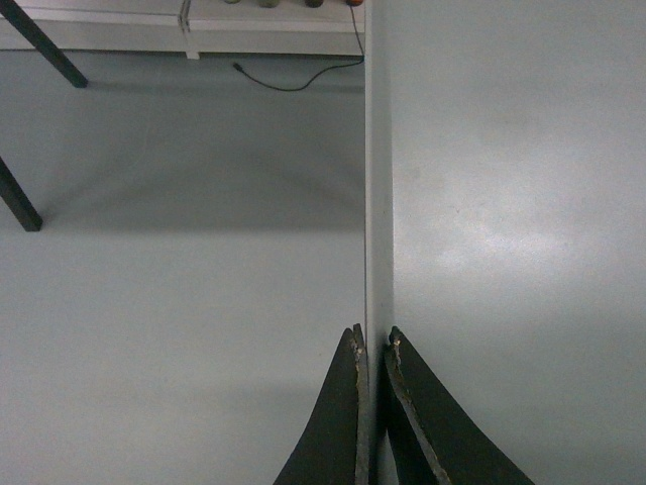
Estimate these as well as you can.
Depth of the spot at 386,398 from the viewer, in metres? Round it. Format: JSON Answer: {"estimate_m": 0.09}
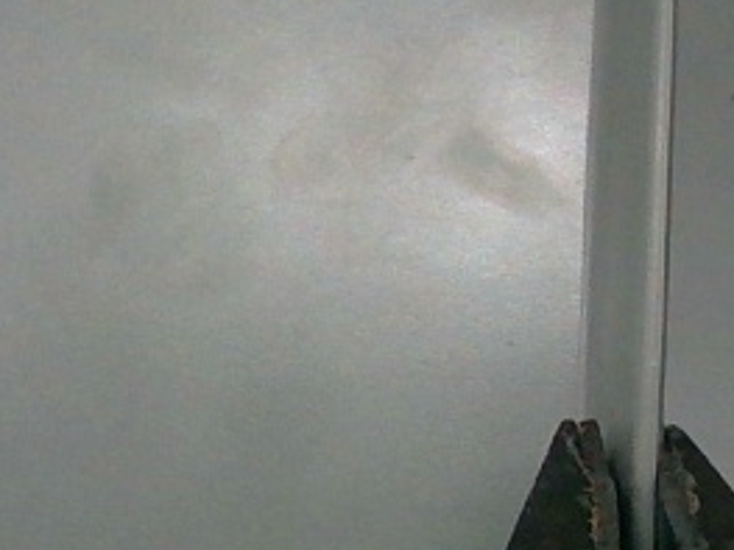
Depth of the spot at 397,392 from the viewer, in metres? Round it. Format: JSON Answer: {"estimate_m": 0.11}
